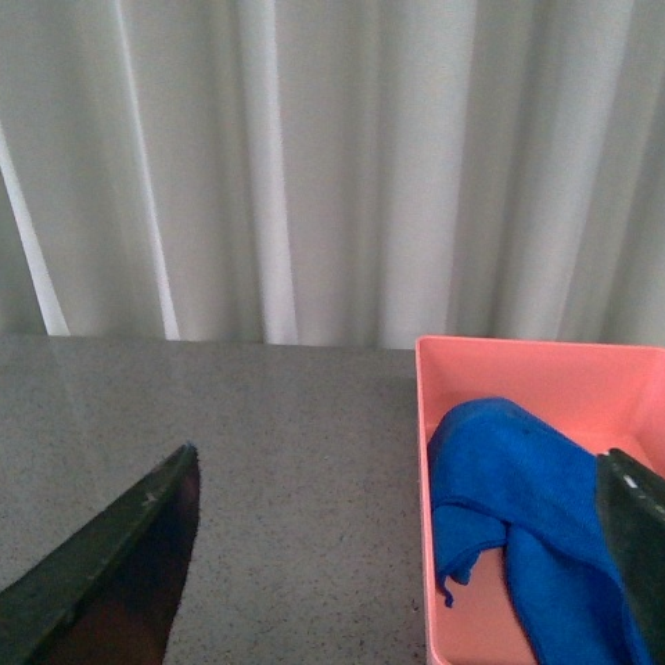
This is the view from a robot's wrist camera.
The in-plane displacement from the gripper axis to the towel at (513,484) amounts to 12.4 cm to the right and 24.3 cm down.
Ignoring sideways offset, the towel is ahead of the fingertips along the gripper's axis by 23.9 cm.
